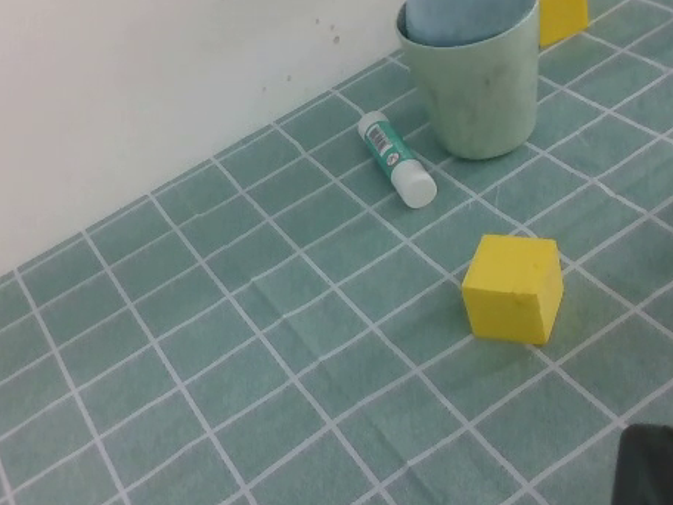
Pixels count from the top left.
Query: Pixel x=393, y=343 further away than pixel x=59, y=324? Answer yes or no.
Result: no
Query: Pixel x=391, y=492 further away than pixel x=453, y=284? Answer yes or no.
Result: no
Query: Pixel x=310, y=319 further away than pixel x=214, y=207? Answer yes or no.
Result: no
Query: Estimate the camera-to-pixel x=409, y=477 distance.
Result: about 38.0 cm
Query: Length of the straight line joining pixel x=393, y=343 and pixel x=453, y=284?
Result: about 4.6 cm
